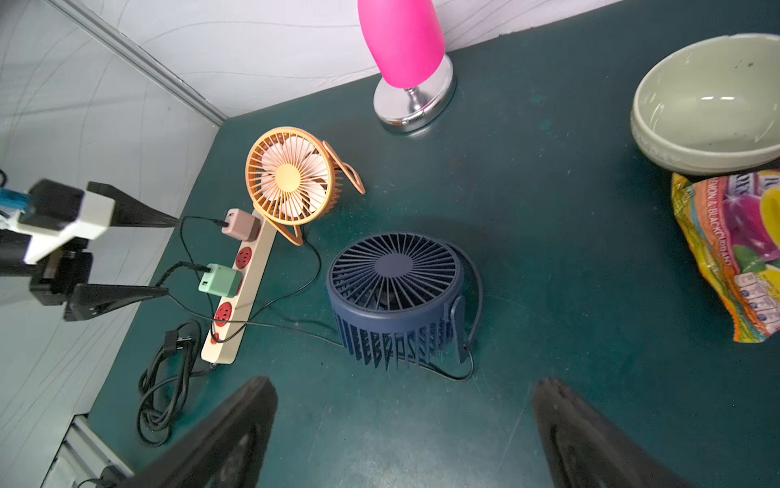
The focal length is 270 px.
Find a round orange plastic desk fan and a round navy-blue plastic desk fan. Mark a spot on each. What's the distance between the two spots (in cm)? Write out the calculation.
Round orange plastic desk fan: pixel (293, 163), depth ≈ 40.0 cm
Round navy-blue plastic desk fan: pixel (396, 275), depth ≈ 25.2 cm
Difference across the image ≈ 20.2 cm
Depth difference = 40.0 - 25.2 = 14.8 cm
Distance = √(difference across the image² + depth difference²) = √(20.2² + 14.8²) = 25.0 cm
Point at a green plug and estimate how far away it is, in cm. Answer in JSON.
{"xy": [220, 282], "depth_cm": 42.3}
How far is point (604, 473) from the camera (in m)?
0.07
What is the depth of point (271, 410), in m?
0.10
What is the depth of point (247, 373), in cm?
42.0
